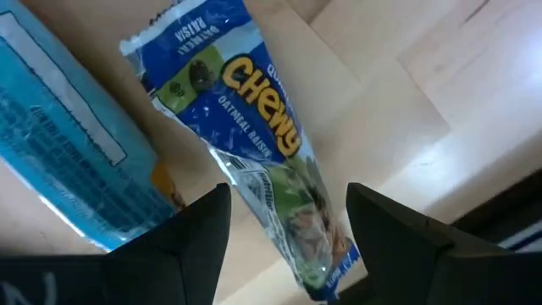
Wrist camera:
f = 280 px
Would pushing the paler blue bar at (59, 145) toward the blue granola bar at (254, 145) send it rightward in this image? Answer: yes
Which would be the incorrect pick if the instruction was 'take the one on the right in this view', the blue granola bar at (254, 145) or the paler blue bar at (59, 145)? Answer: the paler blue bar
